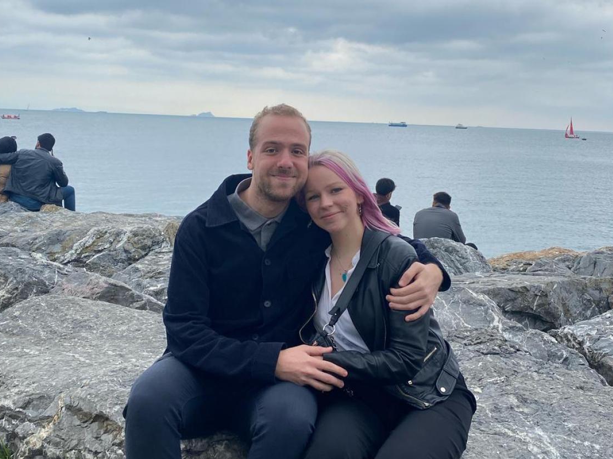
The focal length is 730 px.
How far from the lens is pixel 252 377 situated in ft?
11.0

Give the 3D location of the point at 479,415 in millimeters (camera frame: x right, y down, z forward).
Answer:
(963, 1037, 4086)

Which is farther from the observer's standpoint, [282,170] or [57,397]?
[57,397]

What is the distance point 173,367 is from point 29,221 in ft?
26.9

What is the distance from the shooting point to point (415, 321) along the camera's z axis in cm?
340

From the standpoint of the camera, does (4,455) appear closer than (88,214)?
Yes

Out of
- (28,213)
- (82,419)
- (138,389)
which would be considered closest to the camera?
(138,389)

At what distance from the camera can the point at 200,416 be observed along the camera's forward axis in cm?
352

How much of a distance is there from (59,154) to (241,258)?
6154 centimetres

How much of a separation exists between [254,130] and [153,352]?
1.99 m

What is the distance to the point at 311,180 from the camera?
11.9 ft

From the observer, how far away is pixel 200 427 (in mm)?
3598

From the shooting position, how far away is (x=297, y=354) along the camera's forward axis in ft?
11.1

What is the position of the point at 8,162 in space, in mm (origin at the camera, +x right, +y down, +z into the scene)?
(-5667, -1274, 13982)

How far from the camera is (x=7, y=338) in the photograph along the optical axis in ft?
17.7

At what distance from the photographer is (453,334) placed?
5351mm

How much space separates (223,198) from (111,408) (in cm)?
126

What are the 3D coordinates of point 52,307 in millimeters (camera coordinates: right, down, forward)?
(-2020, 619, 5836)

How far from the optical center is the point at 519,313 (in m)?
7.51

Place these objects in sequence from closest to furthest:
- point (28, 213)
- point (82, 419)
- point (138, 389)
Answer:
point (138, 389)
point (82, 419)
point (28, 213)

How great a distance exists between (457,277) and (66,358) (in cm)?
483

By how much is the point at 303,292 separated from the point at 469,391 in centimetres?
95

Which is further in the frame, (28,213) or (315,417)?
(28,213)
